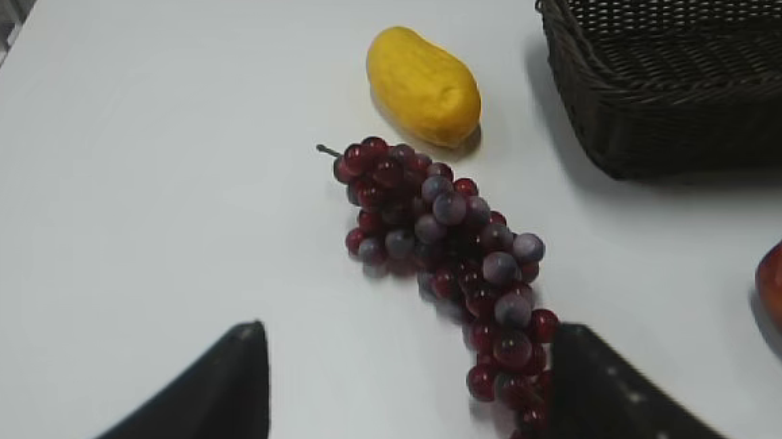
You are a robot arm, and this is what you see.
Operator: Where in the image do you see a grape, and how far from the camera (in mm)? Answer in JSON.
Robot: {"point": [454, 255], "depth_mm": 385}
